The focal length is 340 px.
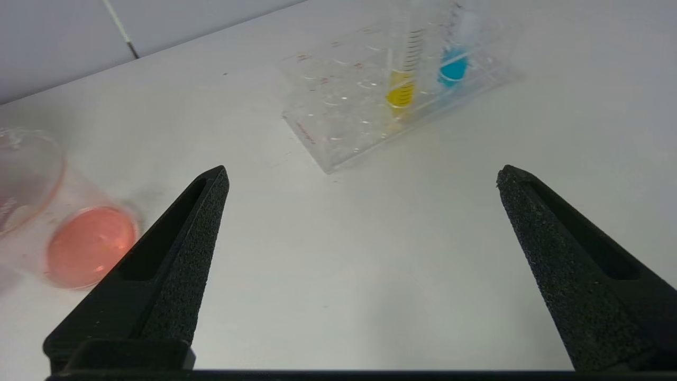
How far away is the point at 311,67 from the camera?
0.407 metres

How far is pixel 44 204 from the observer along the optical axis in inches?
12.05

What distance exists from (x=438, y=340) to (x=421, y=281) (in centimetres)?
4.7

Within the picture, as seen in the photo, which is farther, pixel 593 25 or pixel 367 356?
pixel 593 25

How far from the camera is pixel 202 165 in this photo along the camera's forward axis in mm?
334

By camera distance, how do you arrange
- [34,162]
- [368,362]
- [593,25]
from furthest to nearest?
[593,25]
[34,162]
[368,362]

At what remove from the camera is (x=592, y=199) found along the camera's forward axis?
331 millimetres

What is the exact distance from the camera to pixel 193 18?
0.412 metres

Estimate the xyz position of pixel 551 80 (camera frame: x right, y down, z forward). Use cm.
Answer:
(26.5, -13.1, 41.4)

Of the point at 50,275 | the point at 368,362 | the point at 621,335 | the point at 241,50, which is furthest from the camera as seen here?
the point at 241,50

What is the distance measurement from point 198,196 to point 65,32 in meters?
0.380

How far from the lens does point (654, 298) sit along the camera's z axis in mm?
67

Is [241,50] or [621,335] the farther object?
[241,50]

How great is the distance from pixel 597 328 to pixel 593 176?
0.346 meters

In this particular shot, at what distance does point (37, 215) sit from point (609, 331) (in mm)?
399

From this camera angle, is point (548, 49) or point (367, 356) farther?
point (548, 49)

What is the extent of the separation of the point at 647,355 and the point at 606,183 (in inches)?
14.09

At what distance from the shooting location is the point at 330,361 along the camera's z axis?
25.2 cm

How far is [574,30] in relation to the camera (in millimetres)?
467

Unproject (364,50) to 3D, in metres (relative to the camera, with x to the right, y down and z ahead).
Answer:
(0.037, -0.172, 0.427)

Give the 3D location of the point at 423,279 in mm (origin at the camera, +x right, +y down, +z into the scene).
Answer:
(75, 76, 286)

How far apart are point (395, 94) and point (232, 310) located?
23.8 centimetres

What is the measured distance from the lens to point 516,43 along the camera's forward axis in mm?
443
